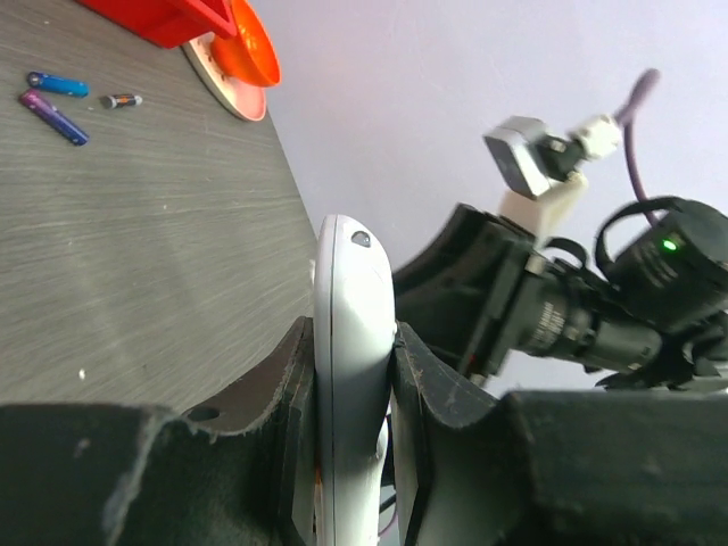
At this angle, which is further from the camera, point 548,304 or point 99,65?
point 99,65

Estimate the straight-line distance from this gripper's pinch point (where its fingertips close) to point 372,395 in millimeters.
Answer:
43

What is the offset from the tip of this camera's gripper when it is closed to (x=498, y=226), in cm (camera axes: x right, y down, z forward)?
(7.5, -4.4, 8.9)

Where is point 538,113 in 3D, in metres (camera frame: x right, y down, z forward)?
(0.269, -0.251, 0.687)

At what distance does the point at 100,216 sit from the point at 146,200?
0.06m

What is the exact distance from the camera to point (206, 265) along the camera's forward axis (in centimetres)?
41.6

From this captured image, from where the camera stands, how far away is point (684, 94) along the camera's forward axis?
646 millimetres

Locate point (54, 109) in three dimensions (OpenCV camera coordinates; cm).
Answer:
(-20.4, -10.9, 29.0)

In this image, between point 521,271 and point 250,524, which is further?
point 521,271

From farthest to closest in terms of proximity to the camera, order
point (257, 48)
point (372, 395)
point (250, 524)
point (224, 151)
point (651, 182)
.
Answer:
point (651, 182) > point (257, 48) > point (224, 151) > point (372, 395) > point (250, 524)

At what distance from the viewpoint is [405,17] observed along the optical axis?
27.46 inches

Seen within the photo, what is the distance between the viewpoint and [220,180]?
1.624 ft

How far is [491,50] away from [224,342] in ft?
1.94

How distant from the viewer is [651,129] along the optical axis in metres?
0.66

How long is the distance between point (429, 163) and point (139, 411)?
733 millimetres

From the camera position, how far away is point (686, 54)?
0.63m

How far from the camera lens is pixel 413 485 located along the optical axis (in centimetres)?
7.7

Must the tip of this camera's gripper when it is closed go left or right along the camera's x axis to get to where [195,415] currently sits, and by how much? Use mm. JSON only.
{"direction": "left", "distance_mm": 25}

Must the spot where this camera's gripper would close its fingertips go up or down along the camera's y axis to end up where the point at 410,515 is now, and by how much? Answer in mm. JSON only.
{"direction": "down", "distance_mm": 25}

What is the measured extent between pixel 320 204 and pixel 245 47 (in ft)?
0.96

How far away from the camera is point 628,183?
0.69 m

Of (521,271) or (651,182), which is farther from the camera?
(651,182)

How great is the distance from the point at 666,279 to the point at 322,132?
614mm

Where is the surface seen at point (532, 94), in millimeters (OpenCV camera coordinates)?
(259, -279, 685)

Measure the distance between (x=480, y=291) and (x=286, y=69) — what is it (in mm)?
642

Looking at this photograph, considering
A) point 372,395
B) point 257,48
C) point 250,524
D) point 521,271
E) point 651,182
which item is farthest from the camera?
point 651,182

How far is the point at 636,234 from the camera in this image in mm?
702
